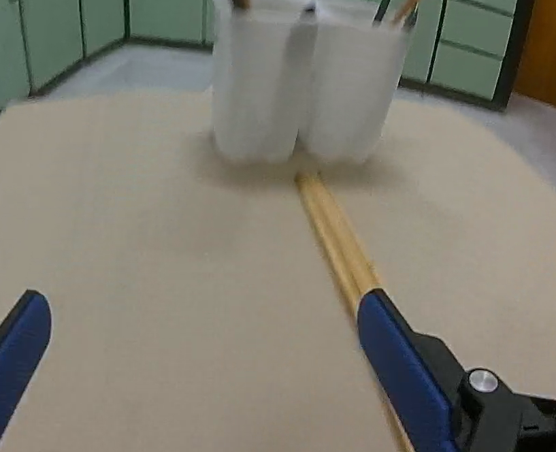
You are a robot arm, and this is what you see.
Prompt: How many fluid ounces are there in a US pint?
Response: There are 16 US fluid ounces in a US pint.

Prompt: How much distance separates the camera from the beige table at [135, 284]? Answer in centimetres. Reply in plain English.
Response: The z-distance from the camera to the beige table at [135, 284] is 22.1 centimetres.

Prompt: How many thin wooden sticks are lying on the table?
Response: Two sticks.

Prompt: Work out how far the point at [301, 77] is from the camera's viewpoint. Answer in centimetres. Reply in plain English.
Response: Seen from the camera, the point at [301, 77] lies at a depth of 28.4 centimetres.

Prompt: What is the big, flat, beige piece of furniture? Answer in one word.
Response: Table

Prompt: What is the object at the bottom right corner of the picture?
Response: It is a gripper finger with a blue pad and black parts.

